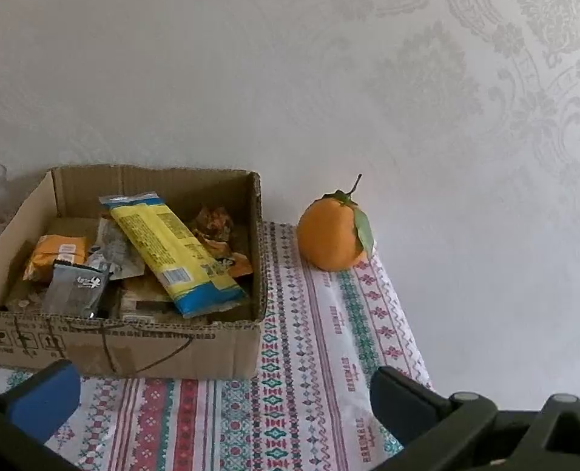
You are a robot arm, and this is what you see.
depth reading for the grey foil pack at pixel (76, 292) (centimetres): 35.1
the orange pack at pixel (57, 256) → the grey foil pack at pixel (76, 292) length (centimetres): 6.5
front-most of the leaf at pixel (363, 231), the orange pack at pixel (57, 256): orange pack
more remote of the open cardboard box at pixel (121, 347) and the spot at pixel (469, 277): spot at pixel (469, 277)
